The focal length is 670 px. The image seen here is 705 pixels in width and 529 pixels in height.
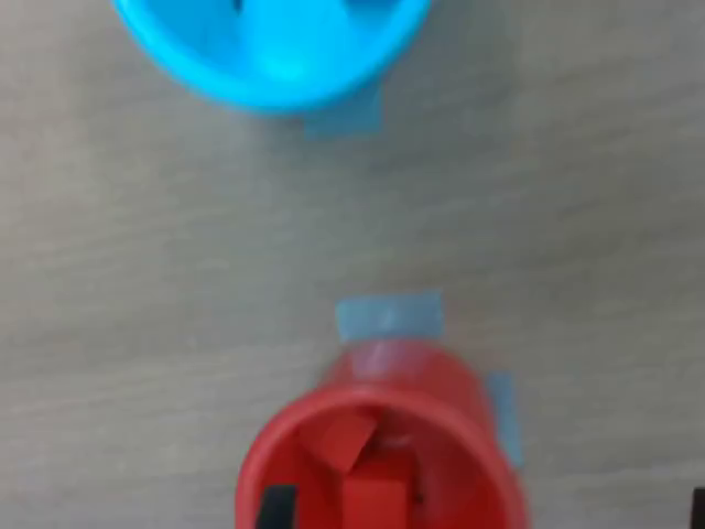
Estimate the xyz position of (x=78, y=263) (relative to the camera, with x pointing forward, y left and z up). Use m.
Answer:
(0.297, 0.119, 0.001)

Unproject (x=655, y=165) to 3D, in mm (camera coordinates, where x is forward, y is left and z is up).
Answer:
(245, -110, 36)

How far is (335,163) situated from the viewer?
0.872 feet

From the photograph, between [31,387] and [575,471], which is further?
[31,387]

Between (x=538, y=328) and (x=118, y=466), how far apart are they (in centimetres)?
20.2

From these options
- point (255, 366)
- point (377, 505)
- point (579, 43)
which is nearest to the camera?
point (579, 43)

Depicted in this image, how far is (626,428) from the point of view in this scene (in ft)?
0.886

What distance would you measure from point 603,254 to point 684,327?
0.042 m

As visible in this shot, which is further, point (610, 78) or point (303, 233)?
point (303, 233)

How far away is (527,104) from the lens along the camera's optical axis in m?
0.248

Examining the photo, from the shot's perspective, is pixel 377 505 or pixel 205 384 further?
pixel 205 384

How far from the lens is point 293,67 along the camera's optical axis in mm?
253

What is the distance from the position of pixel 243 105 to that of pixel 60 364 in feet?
0.592

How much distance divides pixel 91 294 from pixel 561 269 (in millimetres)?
199

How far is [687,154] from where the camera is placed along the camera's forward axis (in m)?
0.242

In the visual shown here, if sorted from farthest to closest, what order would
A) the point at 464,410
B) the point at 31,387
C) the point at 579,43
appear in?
the point at 31,387 → the point at 579,43 → the point at 464,410

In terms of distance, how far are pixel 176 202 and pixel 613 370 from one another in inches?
7.42

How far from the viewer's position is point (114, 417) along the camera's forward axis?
0.312m

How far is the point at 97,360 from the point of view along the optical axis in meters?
0.307

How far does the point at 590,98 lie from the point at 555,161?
0.025 meters

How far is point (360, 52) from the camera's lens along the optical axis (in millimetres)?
183

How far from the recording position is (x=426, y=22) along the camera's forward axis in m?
0.247

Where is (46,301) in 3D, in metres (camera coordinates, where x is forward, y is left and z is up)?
(0.304, 0.136, -0.016)
